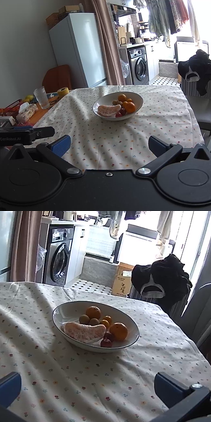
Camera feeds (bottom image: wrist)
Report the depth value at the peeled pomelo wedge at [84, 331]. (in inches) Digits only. 16.9
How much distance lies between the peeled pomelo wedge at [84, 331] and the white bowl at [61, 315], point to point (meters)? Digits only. 0.085
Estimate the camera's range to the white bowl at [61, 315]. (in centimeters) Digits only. 48.2
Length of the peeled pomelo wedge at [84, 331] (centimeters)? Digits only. 9.2
